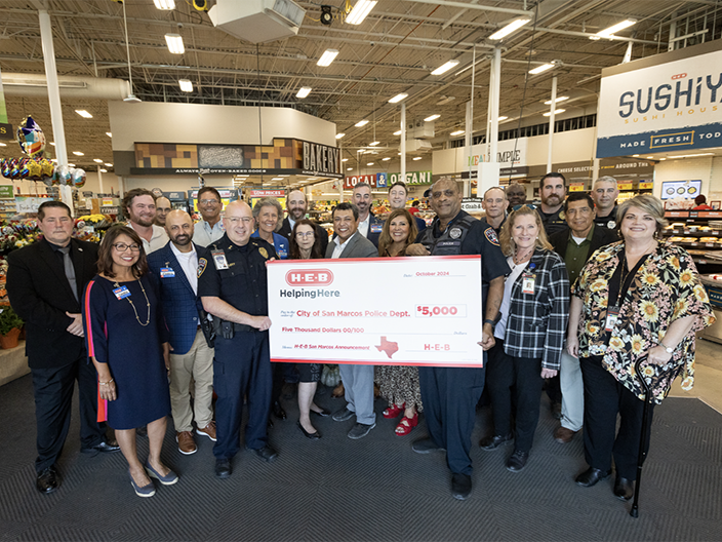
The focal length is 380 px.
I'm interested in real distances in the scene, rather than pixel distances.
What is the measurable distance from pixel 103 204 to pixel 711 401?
1686cm

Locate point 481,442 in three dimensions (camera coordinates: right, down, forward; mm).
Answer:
(869, 1247, 2792)

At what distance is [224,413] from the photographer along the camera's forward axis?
2464 mm

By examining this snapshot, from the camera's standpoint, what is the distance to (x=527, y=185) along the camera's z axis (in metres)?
18.9

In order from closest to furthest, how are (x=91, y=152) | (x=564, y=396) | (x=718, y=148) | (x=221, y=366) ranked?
1. (x=221, y=366)
2. (x=564, y=396)
3. (x=718, y=148)
4. (x=91, y=152)

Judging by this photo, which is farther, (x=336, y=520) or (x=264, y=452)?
(x=264, y=452)

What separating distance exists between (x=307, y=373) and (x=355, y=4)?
6.18m

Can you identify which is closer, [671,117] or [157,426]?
[157,426]

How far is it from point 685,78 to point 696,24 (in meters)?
4.02

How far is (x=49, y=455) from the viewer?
2.39 meters

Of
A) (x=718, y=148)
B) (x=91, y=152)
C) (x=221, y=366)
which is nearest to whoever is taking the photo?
(x=221, y=366)

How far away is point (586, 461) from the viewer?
247 cm

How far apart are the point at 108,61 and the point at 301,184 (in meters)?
14.2

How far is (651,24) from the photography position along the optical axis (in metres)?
9.46

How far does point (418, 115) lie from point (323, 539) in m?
19.5

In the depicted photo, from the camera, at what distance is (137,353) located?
211 centimetres

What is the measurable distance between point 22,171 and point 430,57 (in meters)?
10.3

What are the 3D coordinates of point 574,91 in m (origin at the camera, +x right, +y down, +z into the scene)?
(8.54, -7.18, 15.55)

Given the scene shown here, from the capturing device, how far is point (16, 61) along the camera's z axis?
1018 cm

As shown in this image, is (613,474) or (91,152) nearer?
(613,474)

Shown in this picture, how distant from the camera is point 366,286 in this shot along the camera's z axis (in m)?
2.28

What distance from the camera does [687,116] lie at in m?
7.06

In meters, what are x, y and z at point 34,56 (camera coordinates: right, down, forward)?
(-8.51, -5.56, 9.56)
